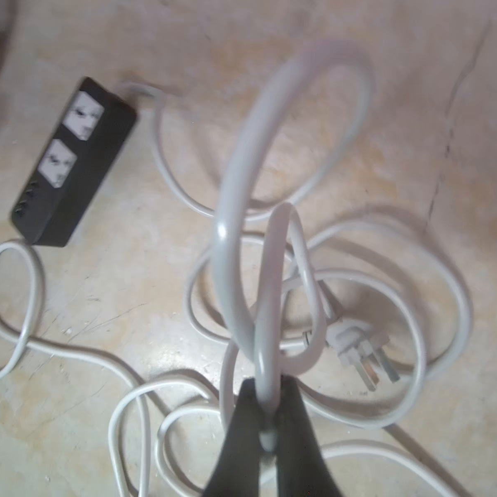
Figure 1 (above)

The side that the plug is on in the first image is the right.
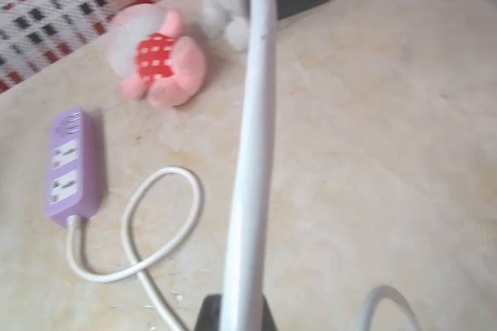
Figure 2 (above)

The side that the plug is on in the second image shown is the left.
